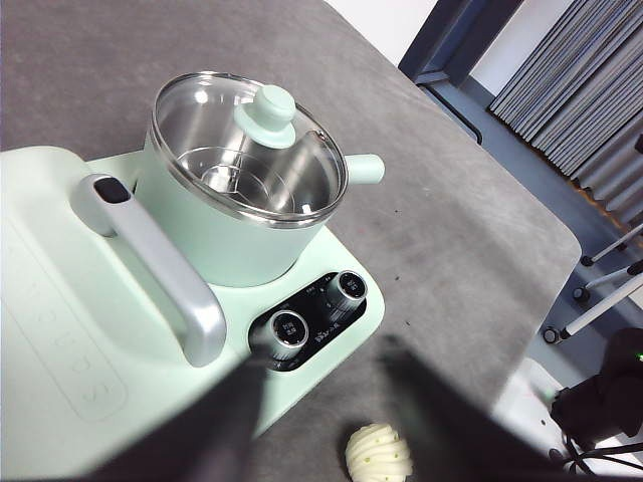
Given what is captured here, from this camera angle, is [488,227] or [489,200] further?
[489,200]

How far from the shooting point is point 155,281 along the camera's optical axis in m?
0.288

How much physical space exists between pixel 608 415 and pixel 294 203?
0.398 metres

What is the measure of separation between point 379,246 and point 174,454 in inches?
20.30

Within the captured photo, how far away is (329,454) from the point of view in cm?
38.0

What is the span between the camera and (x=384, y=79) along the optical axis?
0.921 m

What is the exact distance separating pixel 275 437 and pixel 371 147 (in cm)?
48.6

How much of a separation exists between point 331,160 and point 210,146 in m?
0.100

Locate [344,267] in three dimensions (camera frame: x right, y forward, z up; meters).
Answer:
(0.015, 0.443, -0.025)

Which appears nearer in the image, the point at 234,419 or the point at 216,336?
the point at 234,419

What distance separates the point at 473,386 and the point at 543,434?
93 millimetres

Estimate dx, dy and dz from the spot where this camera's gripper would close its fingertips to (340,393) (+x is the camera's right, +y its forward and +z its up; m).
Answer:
(0.009, 0.297, -0.110)

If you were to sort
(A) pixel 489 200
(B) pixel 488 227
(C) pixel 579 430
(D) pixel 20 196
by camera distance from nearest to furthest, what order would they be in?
1. (D) pixel 20 196
2. (C) pixel 579 430
3. (B) pixel 488 227
4. (A) pixel 489 200

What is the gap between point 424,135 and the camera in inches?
33.33

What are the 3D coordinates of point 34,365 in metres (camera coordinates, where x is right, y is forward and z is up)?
(-0.156, 0.243, -0.066)

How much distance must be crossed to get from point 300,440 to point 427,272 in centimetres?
29.2

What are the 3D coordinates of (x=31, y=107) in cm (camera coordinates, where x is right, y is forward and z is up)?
(-30.0, 46.2, 13.5)

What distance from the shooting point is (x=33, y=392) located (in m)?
0.235

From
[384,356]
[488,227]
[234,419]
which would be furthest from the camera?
[488,227]

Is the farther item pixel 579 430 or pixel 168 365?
pixel 579 430

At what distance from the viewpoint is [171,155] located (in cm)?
30.5

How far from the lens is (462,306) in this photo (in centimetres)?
58.2

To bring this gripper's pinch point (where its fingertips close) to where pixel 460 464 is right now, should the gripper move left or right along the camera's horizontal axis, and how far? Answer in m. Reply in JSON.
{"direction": "right", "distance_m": 0.019}

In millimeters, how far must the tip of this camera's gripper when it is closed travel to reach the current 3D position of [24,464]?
188

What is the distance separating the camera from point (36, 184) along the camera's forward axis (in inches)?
12.19

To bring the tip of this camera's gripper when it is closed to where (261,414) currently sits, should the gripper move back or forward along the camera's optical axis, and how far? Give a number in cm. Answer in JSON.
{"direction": "back", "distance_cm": 1.9}

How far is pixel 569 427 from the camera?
516 mm
